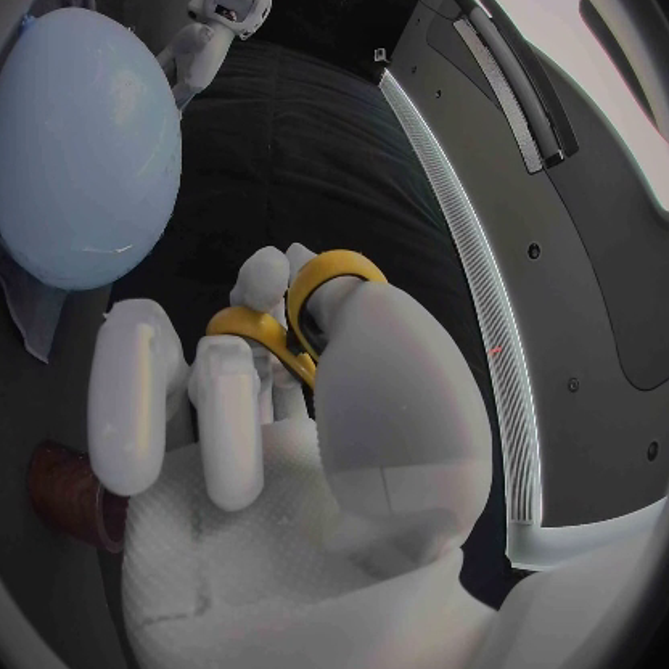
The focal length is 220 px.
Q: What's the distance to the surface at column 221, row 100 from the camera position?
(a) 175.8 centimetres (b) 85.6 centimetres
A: b
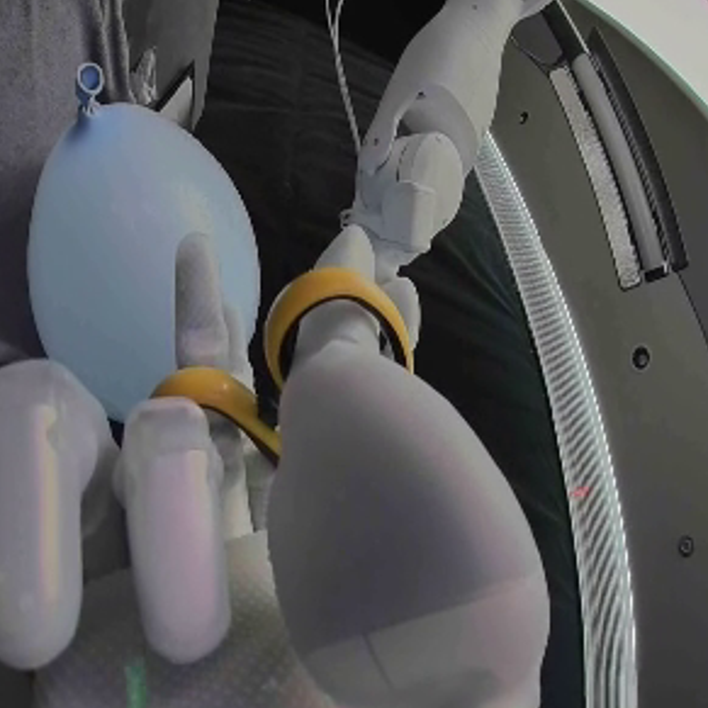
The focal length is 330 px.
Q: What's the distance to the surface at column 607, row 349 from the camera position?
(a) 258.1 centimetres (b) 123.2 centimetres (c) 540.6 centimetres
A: b
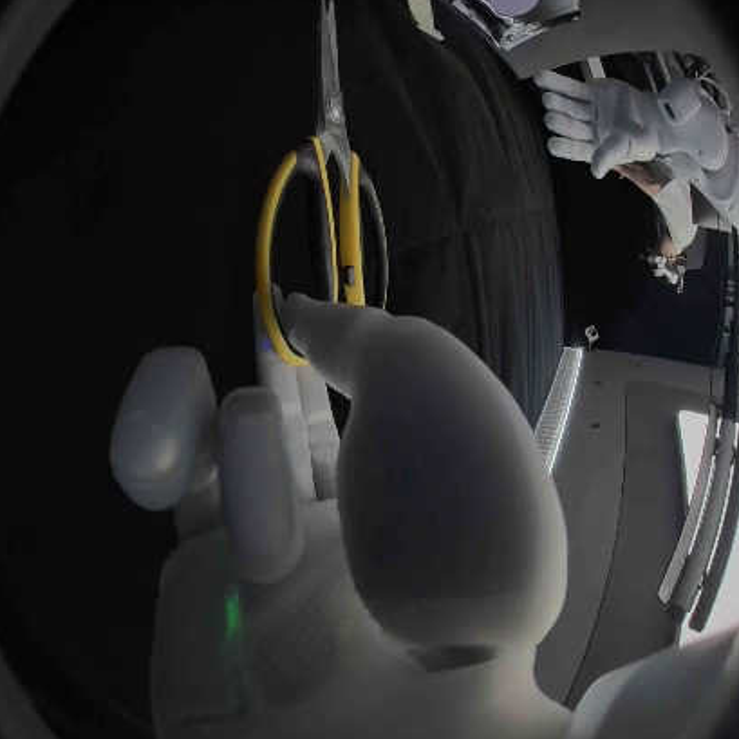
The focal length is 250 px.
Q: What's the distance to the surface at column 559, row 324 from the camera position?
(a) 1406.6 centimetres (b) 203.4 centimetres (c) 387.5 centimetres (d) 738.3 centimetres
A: b
